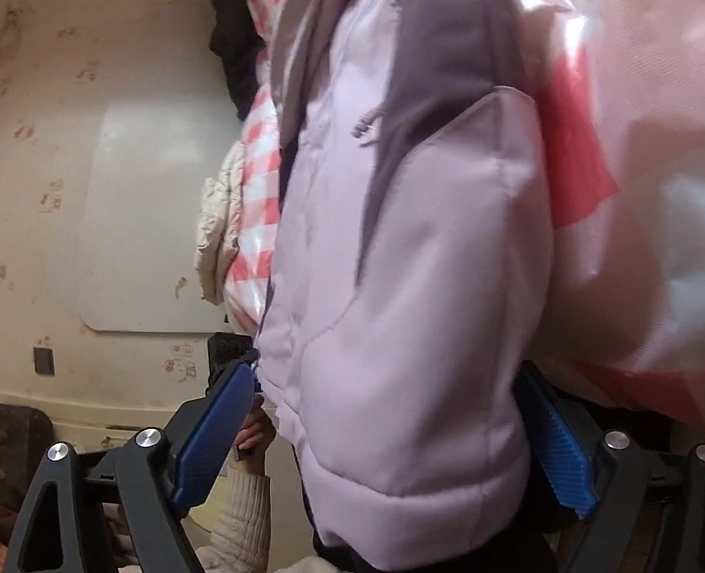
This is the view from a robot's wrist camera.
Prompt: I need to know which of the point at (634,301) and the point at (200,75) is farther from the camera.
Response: The point at (200,75).

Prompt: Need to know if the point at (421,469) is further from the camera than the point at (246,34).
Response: No.

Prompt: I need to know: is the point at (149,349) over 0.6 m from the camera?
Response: Yes.

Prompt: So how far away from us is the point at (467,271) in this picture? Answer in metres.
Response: 0.081 m.

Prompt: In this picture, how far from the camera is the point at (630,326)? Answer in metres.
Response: 0.090 m.

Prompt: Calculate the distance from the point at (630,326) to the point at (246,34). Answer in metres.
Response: 1.267 m.

